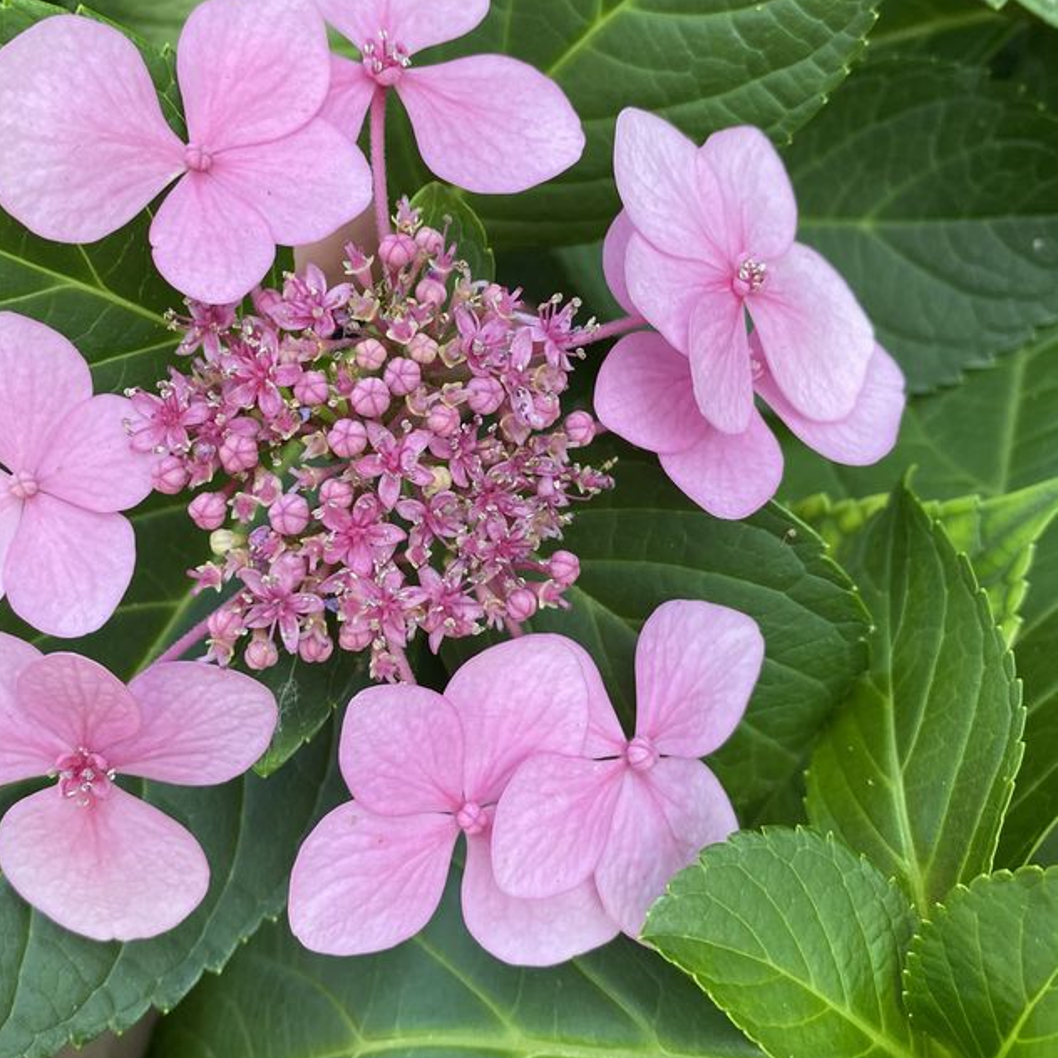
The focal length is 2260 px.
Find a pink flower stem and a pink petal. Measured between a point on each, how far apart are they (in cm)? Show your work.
Pink flower stem: at (379, 159), depth ≈ 23.8 cm
Pink petal: at (69, 129), depth ≈ 22.6 cm
Difference across the image ≈ 3.1 cm
Depth difference = 23.8 - 22.6 = 1.2 cm
Total distance = √(difference across the image² + depth difference²) = √(3.1² + 1.2²) = 3.3 cm
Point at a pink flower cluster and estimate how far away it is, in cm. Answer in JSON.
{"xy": [374, 454], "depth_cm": 22.4}
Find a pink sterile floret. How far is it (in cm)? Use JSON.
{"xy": [126, 151], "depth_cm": 23.0}
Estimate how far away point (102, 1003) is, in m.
0.242
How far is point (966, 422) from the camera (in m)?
0.319
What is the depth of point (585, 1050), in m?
0.263
